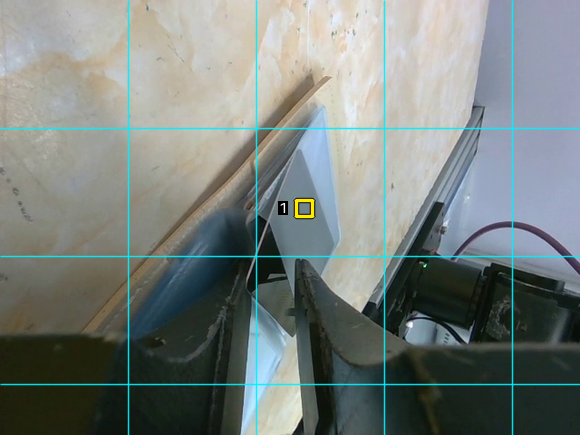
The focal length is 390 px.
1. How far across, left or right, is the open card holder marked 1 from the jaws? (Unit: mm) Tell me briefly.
It comes to 16 millimetres right.
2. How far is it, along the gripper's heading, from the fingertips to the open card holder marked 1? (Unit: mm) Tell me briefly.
Roughly 39 millimetres.
